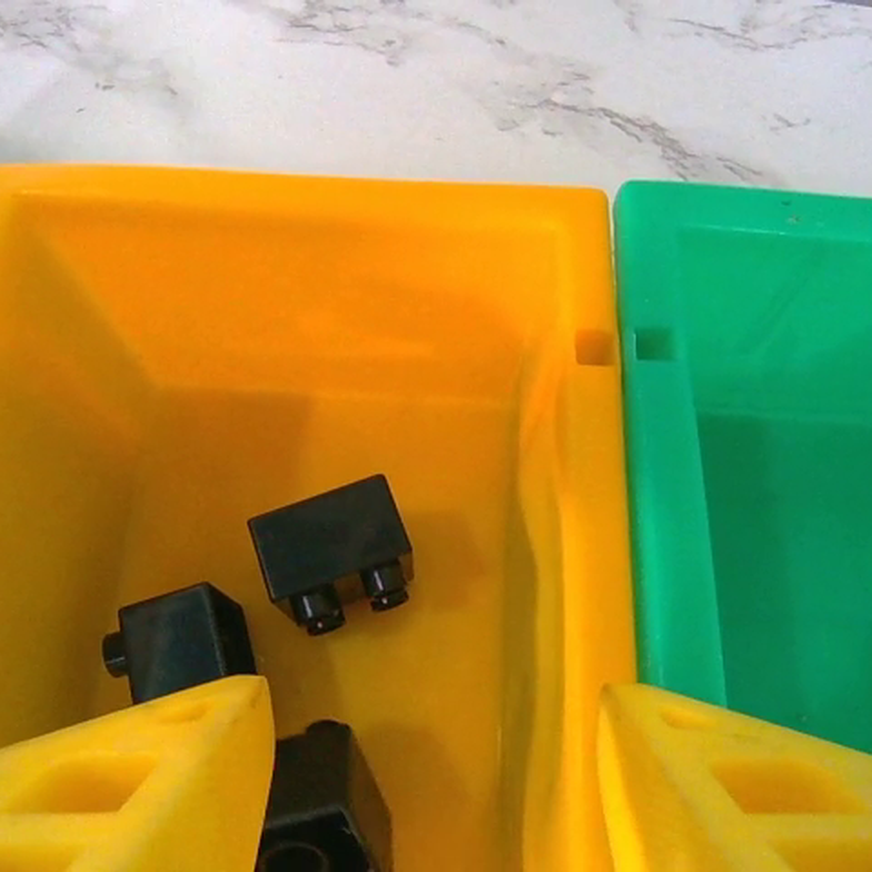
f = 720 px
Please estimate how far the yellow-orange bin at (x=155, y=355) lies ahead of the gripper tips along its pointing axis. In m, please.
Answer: ~0.101 m.
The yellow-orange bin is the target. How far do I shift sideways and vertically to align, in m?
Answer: 0.071 m left, 0.017 m up.
